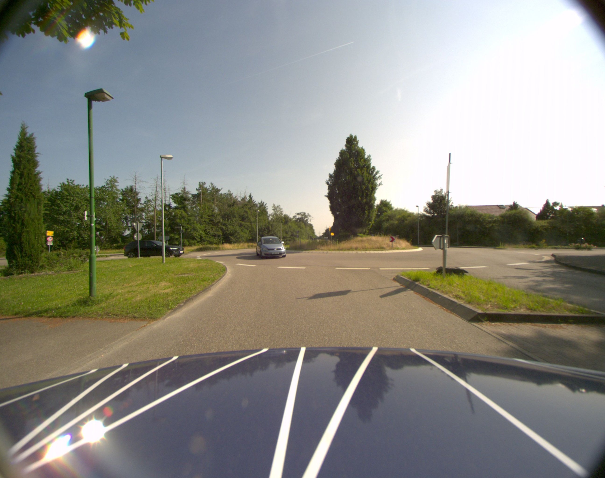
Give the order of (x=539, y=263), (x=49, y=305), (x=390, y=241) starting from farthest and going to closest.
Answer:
(x=390, y=241) → (x=539, y=263) → (x=49, y=305)

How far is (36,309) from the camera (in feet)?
16.8

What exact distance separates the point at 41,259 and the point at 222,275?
917 centimetres

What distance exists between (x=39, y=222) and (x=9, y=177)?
212cm

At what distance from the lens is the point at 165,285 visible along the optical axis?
6.96 metres

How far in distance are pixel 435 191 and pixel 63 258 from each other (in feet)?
150

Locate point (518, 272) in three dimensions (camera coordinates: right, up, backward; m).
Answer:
(9.45, -1.36, -9.35)

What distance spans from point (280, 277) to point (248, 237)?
4110 cm

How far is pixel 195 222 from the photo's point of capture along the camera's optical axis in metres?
43.1

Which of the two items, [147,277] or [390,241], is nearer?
[147,277]

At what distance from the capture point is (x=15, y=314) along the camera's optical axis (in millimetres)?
4980

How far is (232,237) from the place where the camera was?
46.9m

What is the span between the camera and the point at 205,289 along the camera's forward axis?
6.43 m

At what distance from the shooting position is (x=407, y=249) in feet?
66.2

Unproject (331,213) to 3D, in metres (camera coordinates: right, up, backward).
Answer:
(3.21, 3.24, -24.67)

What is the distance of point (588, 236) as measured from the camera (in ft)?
102

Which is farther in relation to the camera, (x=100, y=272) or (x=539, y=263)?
(x=539, y=263)

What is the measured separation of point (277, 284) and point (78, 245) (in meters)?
51.7

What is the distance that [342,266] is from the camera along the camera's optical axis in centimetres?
1138

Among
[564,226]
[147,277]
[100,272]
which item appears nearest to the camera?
[147,277]

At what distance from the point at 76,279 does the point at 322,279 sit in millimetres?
10320

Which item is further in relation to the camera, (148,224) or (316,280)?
(148,224)

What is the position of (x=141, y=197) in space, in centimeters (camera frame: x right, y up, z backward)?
(-3719, 1011, -4879)
